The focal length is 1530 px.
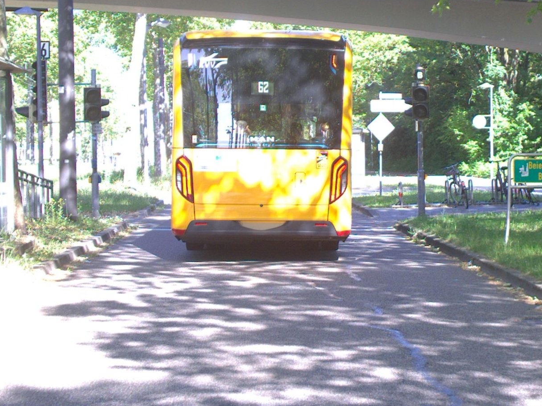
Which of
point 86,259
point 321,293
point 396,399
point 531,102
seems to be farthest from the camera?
point 531,102

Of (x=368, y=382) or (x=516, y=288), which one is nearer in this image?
(x=368, y=382)

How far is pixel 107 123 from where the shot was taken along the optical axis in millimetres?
34189

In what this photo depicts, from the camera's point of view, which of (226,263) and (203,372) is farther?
(226,263)

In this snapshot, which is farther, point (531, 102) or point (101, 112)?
point (531, 102)

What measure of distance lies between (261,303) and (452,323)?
8.15ft

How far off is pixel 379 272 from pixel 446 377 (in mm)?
8815

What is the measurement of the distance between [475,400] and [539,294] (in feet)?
23.3

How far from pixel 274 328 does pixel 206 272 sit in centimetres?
593

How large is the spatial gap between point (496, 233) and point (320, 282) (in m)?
6.89

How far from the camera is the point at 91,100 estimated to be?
29.4 m

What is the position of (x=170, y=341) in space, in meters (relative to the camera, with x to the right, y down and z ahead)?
(-0.82, 1.11, 12.43)

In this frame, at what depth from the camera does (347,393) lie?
382 inches

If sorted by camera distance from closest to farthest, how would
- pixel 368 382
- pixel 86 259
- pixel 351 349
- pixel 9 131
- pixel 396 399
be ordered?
1. pixel 396 399
2. pixel 368 382
3. pixel 351 349
4. pixel 9 131
5. pixel 86 259

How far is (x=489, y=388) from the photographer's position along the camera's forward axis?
390 inches

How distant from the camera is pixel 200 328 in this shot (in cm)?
1322

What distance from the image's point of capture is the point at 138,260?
21531 mm

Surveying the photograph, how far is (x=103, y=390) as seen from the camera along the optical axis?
9875mm

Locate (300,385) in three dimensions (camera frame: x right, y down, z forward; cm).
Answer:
(19, 119, 1006)

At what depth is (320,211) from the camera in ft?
68.4

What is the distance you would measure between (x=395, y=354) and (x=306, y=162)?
934 cm

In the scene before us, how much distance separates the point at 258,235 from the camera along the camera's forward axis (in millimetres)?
21138

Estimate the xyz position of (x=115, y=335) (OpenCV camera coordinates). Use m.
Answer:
(-1.31, 1.11, 12.91)
